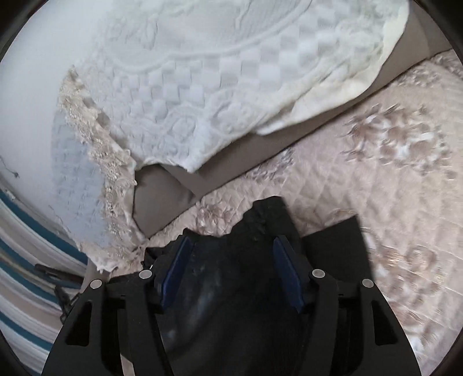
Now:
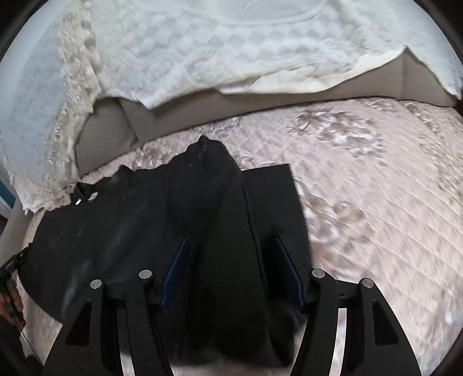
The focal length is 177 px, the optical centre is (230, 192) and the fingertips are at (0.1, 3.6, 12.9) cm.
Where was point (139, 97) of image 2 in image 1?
[177, 161]
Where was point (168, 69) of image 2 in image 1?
[192, 126]
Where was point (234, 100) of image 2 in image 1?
[277, 136]
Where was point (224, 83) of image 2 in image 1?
[259, 123]
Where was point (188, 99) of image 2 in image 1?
[228, 149]
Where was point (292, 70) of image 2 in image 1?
[325, 79]
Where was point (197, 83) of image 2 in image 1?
[230, 135]
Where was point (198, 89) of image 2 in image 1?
[234, 140]
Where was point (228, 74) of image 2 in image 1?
[258, 113]
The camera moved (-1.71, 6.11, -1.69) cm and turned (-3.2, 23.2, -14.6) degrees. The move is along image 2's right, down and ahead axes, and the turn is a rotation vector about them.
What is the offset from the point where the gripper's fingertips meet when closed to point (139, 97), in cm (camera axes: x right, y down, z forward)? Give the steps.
Same point in image 1: (177, 161)
Lens distortion: too large to triangulate
Depth by eye: about 23.5 cm
Right of the camera: about -15.1 cm
Down from the camera: about -15.9 cm
From the fingertips = (right, down, depth) - fingertips = (-15.1, -15.9, 23.5) - (0.1, 3.6, 12.9) = (-15.2, -19.5, 10.6) cm
Between the fingers? no
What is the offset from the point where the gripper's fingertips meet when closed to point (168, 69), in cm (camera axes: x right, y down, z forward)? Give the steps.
Same point in image 1: (192, 126)
Lens distortion: too large to triangulate
Depth by eye: about 20.5 cm
Right of the camera: about -9.3 cm
Down from the camera: about -18.3 cm
From the fingertips = (right, down, depth) - fingertips = (-9.3, -18.3, 20.5) - (0.1, 3.6, 12.9) = (-9.4, -21.9, 7.6) cm
Between the fingers? no
